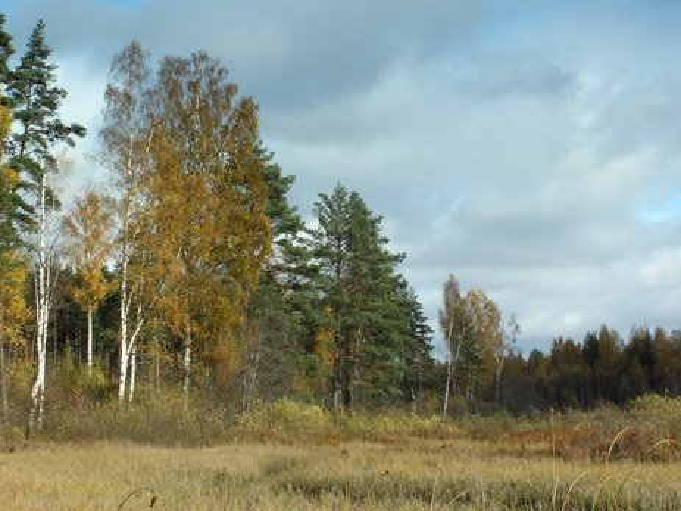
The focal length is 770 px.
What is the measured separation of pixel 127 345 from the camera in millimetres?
24500

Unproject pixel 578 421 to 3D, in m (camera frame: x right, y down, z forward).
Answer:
(7.17, 4.99, 23.90)

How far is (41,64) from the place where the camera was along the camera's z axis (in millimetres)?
31796

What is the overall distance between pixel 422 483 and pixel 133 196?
15.1 m

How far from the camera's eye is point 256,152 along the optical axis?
3281cm

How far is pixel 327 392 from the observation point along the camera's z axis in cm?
4706

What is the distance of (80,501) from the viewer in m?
9.55

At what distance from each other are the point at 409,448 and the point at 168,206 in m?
10.3

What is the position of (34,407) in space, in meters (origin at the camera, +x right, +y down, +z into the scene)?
(-9.06, 4.44, 22.71)

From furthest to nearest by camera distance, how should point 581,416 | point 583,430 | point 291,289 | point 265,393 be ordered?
point 291,289, point 265,393, point 581,416, point 583,430

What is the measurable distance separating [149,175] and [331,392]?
86.0ft

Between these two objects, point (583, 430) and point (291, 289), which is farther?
point (291, 289)

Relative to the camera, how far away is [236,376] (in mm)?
27899

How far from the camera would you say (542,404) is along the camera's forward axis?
71000 millimetres

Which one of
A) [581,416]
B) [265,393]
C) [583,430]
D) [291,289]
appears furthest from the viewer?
[291,289]

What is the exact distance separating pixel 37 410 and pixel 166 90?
36.7 ft

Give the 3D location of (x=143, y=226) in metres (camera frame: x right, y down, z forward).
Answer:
(-6.15, -0.94, 23.74)

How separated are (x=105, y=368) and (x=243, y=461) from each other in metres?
17.8

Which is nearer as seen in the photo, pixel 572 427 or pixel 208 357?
pixel 572 427

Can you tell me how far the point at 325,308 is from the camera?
1633 inches

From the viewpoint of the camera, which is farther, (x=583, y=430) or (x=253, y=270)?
(x=253, y=270)

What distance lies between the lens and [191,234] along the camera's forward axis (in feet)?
82.1

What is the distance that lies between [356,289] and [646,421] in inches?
954
